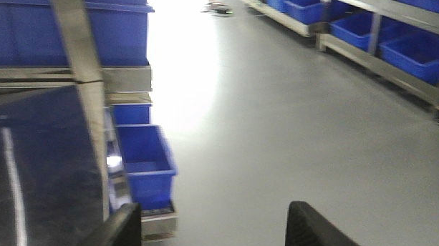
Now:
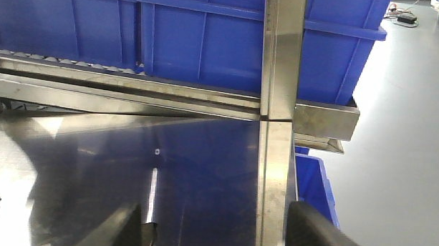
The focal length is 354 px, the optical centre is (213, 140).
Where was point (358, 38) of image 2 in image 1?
[133, 12]
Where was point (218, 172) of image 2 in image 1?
[41, 121]
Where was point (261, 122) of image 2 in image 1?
[78, 85]
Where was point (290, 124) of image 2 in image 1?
[100, 82]
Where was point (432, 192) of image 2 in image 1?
[255, 137]
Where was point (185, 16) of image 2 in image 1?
out of view
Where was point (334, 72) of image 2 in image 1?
[127, 41]
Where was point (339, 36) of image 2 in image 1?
[121, 12]
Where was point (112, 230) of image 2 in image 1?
on the gripper
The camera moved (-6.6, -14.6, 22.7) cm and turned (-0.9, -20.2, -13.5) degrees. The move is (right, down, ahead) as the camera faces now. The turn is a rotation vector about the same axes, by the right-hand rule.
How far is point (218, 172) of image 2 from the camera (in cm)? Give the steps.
In image 1: (41, 121)
Lens distortion: small
Corrected for the turn = (41, 121) rotated by (0.9, 20.2, 13.5) degrees = (185, 95)
Shift in y = 95 - 172 = -77 px
Pixels from centre = 95 - 140 = -45 px
Depth = (focal length * move down - pixels from centre * move ahead) / shift = (354 * (-14.6) - (-45) * 22.7) / (-77) = (-5168.4 - (-1021.5)) / (-77) = -4146.9 / (-77) = 53.9 cm
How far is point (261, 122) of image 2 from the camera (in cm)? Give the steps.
In image 1: (78, 85)
Lens distortion: small
Corrected for the turn = (78, 85) rotated by (0.9, 20.2, 13.5) degrees = (223, 69)
Shift in y = 69 - 122 = -53 px
Pixels from centre = 69 - 140 = -71 px
Depth = (focal length * move down - pixels from centre * move ahead) / shift = (354 * (-14.6) - (-71) * 22.7) / (-53) = (-5168.4 - (-1611.7)) / (-53) = -3556.7 / (-53) = 67.1 cm
